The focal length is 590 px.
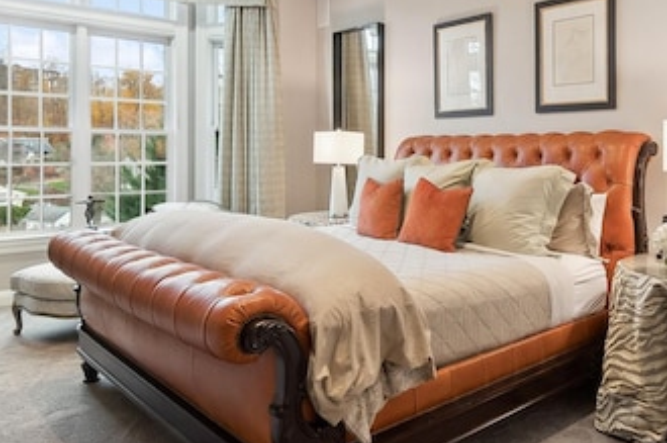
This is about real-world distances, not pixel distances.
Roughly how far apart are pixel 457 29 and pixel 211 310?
318 cm

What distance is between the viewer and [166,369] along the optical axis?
2.45 m

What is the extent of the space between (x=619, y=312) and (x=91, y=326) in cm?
258

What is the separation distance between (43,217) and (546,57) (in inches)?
169

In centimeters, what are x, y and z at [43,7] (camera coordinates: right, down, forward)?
(-236, -179, 509)

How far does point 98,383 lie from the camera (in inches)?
132

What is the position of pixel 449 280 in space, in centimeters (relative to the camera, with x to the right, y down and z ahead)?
(47, 23, 231)

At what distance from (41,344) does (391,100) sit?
301 centimetres

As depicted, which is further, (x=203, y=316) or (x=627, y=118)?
(x=627, y=118)

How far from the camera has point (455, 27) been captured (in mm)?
4149

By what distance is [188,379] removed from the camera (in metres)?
2.28

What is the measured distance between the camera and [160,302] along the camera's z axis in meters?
2.02

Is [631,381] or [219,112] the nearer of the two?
[631,381]

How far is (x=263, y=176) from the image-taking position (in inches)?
218

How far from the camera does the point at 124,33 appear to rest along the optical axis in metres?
5.51

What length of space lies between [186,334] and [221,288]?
0.17 metres

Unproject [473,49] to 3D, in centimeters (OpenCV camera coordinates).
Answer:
(102, -124, 405)

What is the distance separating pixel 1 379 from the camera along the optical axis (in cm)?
349

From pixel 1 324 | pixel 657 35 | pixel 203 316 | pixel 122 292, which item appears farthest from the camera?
pixel 1 324

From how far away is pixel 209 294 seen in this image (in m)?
1.82

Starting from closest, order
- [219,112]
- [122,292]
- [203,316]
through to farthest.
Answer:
1. [203,316]
2. [122,292]
3. [219,112]

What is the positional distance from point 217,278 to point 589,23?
8.78 ft

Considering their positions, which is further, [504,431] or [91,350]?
[91,350]
